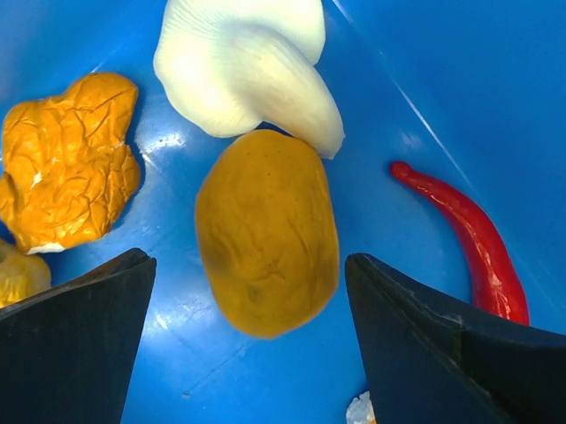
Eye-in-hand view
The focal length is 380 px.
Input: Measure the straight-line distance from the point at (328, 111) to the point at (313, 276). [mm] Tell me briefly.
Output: The distance is about 67 millimetres.
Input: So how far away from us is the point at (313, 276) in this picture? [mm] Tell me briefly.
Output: Estimated at 148 millimetres.
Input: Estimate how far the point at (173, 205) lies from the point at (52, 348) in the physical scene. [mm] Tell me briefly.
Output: About 123 millimetres.
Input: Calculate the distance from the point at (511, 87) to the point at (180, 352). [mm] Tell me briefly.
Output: approx 198 millimetres
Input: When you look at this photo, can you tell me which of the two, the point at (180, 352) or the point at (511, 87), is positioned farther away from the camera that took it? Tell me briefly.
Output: I think the point at (180, 352).
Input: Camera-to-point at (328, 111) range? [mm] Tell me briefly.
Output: It's 157 millimetres away.
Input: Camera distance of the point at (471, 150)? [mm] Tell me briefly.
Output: Roughly 194 millimetres from the viewpoint.
